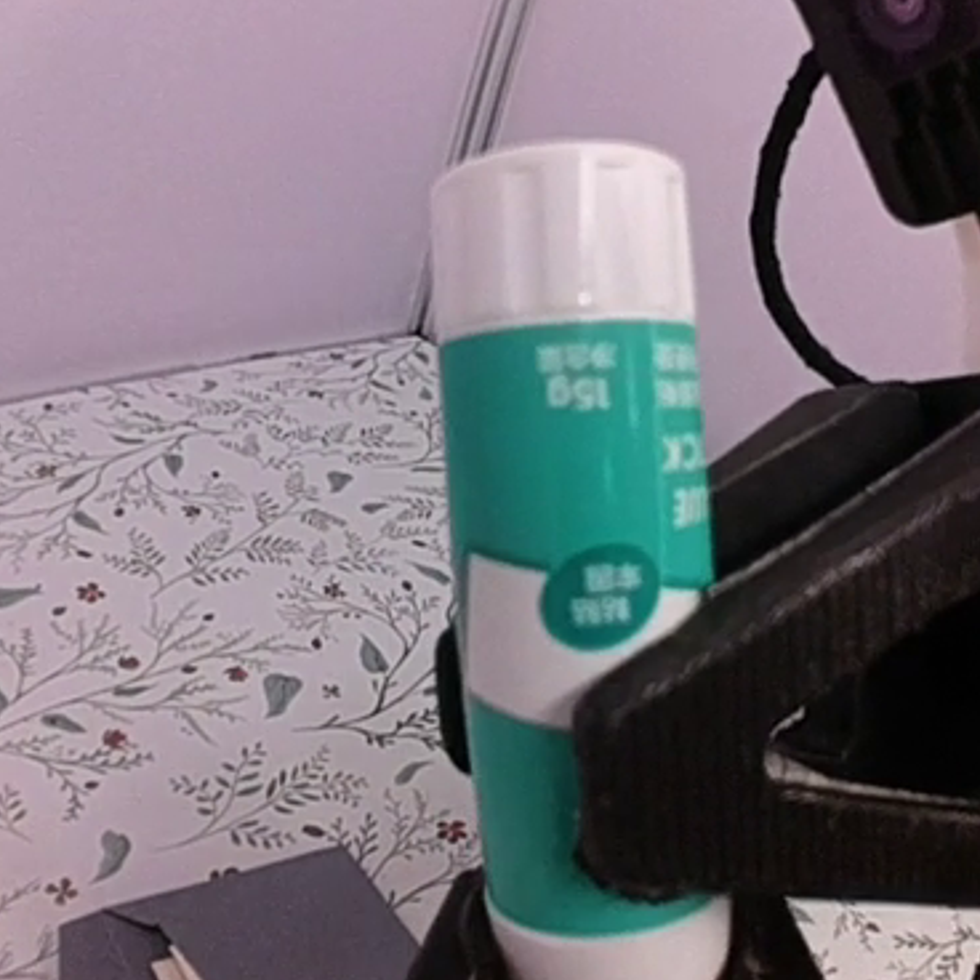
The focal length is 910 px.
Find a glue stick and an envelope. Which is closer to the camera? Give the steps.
Glue stick: pixel (563, 304), depth ≈ 6.7 cm
Envelope: pixel (304, 954), depth ≈ 29.0 cm
Comparison: 6.7 < 29.0
Closer: glue stick
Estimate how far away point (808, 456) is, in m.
0.11
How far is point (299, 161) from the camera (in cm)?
74.0
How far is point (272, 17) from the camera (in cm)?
64.3
